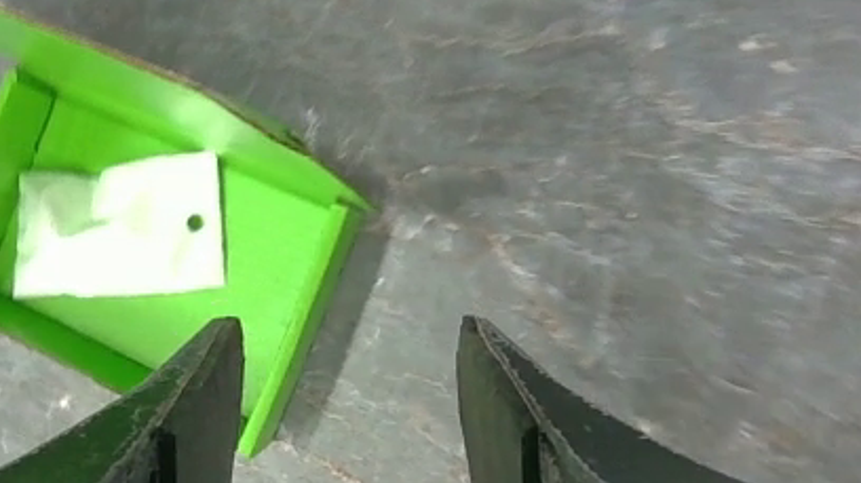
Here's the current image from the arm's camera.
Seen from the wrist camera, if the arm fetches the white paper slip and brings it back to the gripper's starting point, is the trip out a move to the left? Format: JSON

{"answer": "yes"}

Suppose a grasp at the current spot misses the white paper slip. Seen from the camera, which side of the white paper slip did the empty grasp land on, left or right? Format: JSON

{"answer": "right"}

